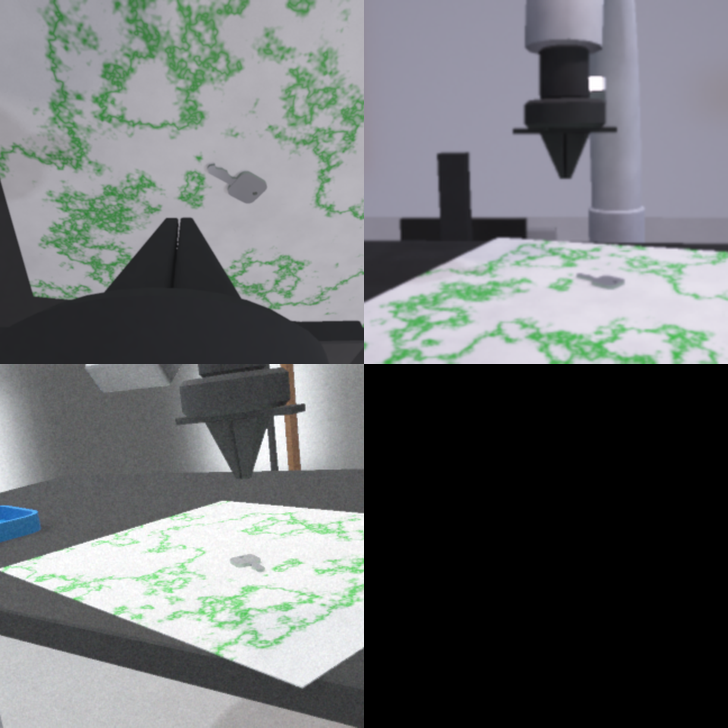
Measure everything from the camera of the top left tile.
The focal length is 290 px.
> Q: how far are the fingertips from the key at x=240, y=183? (Unit: m) No need to be exact.
The Euclidean distance from the gripper fingertips to the key at x=240, y=183 is 0.11 m.
